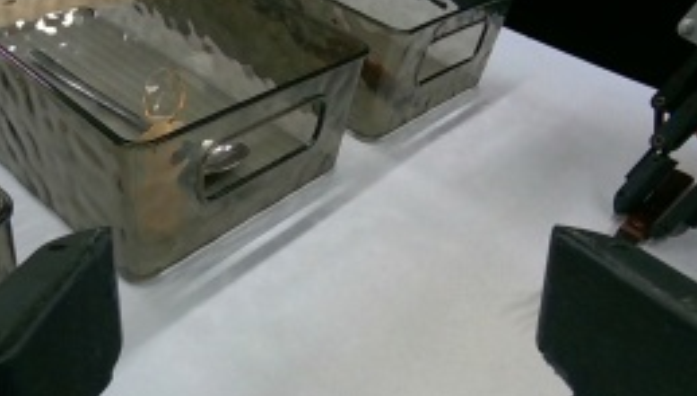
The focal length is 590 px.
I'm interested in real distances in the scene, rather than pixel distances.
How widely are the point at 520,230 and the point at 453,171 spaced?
5.8cm

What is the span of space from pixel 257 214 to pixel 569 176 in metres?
0.215

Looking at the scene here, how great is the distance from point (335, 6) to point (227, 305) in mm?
193

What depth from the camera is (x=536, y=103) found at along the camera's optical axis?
0.476m

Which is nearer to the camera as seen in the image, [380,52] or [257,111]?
[257,111]

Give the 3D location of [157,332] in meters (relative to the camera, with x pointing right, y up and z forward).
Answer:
(-0.080, -0.056, 0.235)

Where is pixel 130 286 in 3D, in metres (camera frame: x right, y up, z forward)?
(-0.097, -0.039, 0.249)

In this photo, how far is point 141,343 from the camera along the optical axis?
229 millimetres

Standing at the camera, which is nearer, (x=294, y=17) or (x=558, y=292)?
(x=558, y=292)

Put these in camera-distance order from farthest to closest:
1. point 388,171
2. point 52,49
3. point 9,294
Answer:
point 52,49, point 388,171, point 9,294

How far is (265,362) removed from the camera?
0.237 metres

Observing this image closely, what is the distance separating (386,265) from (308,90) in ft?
0.312

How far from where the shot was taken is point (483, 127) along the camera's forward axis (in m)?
0.428

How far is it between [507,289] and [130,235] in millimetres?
186

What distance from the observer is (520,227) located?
346 millimetres

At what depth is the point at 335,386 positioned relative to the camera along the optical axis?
0.773ft

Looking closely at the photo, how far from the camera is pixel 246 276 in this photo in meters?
0.271

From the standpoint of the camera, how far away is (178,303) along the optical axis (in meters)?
0.250

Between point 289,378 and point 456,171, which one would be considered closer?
point 289,378

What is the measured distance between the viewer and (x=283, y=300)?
26.4cm

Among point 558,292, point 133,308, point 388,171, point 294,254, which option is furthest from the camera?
point 388,171

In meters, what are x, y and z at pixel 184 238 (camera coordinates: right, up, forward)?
(-0.074, -0.018, 0.257)

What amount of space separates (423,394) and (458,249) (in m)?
0.098
